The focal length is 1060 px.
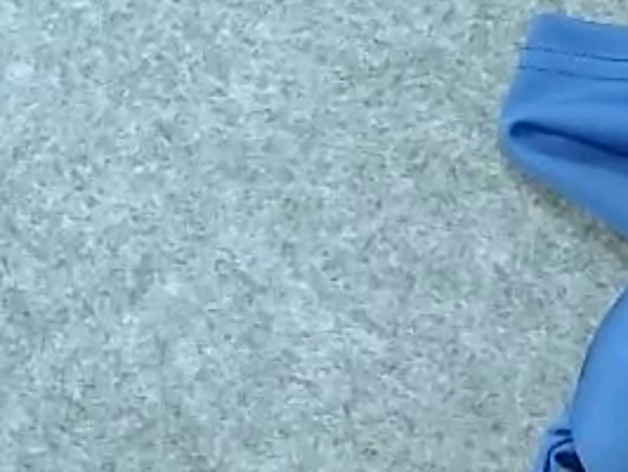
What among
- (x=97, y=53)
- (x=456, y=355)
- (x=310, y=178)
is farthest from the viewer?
(x=97, y=53)

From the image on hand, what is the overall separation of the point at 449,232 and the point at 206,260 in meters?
0.073

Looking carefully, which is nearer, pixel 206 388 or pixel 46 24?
pixel 206 388

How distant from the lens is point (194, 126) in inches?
13.51

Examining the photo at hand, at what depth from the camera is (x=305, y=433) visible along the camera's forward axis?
0.300 meters

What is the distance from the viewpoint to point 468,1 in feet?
1.098

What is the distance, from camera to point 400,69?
33.2 cm

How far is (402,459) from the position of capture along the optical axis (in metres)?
0.290

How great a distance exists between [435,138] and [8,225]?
13.4 cm

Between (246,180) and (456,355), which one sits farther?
(246,180)

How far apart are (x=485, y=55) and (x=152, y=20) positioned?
10.9 cm

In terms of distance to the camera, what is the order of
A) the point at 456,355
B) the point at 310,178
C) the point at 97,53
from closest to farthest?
the point at 456,355 → the point at 310,178 → the point at 97,53

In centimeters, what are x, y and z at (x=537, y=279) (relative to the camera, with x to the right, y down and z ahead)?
(6.3, 1.2, 29.8)

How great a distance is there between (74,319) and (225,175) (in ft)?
0.204

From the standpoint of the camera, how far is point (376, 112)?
12.96 inches

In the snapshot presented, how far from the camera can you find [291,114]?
33.6 cm

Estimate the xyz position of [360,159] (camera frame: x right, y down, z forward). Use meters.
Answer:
(0.014, -0.023, 0.325)

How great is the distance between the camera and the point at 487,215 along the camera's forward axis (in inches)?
12.13

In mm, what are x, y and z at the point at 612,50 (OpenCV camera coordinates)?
(80, -50, 285)

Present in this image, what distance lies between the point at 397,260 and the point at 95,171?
0.101m

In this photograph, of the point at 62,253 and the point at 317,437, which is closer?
the point at 317,437

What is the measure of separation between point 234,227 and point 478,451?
10.1 centimetres

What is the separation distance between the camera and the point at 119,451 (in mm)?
312
